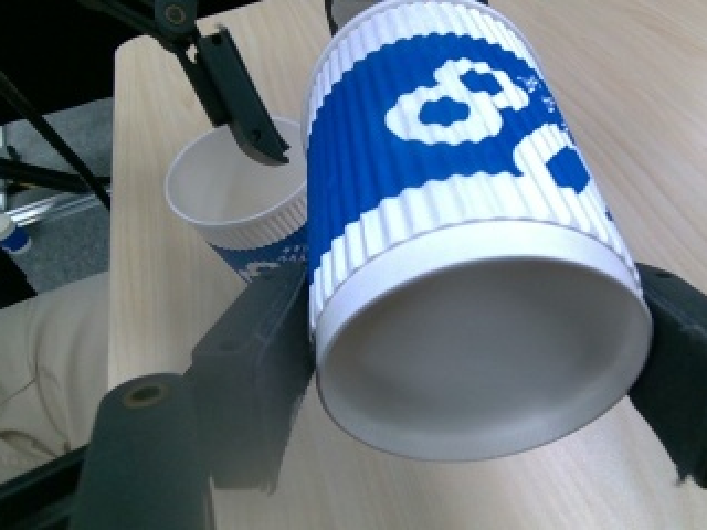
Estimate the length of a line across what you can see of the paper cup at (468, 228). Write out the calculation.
True size ≈ 5.0 cm
Opposite edges: (309, 234), (614, 223)
Apparent size = √((614 - 309)² + (234 - 223)²) = 305 px
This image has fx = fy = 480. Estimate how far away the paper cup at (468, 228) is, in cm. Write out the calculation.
Depth = focal length × true size / apparent size = 480 × 5.0 / 305 = 7.9 cm
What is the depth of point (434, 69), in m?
0.087
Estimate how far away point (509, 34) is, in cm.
10.4
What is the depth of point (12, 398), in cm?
36.6
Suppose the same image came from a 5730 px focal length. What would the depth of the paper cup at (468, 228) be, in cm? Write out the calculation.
Depth = focal length × true size / apparent size = 5730 × 5.0 / 305 = 93.9 cm
